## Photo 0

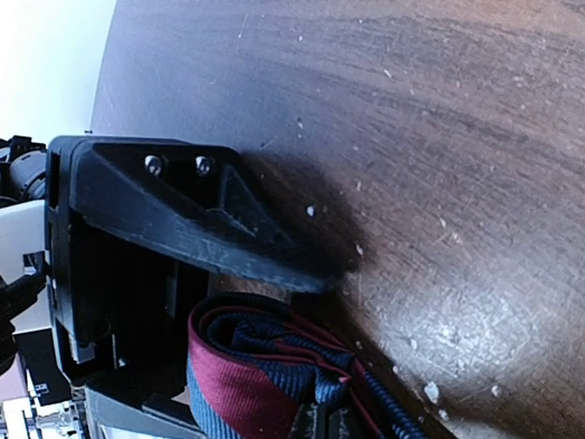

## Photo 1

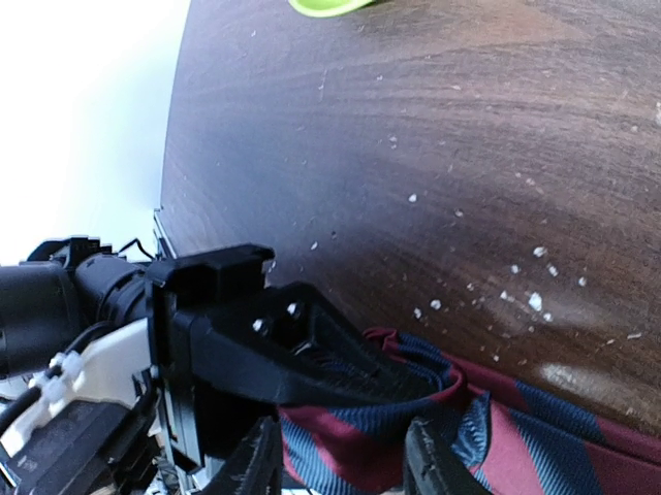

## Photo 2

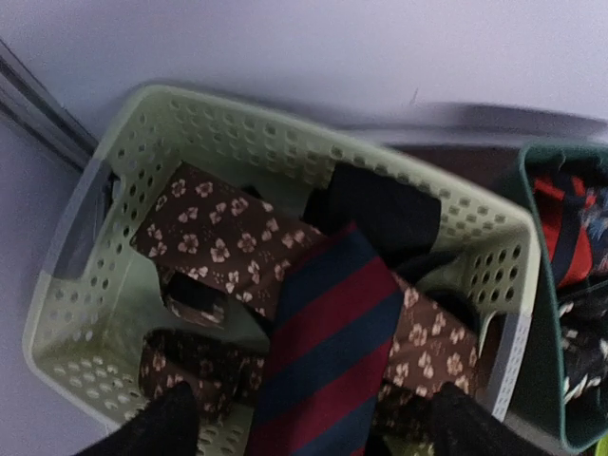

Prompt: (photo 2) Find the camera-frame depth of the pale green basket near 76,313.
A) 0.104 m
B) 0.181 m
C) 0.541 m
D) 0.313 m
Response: B

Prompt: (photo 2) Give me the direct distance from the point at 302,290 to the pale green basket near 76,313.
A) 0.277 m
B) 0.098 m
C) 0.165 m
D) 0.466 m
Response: C

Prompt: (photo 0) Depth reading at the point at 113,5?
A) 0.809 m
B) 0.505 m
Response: B

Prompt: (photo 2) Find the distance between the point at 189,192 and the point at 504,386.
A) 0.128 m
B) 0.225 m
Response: B

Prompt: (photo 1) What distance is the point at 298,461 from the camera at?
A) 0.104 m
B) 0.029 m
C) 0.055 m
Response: A

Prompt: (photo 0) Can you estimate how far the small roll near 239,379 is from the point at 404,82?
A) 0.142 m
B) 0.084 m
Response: B

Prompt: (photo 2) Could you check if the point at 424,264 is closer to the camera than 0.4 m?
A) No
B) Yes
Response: B

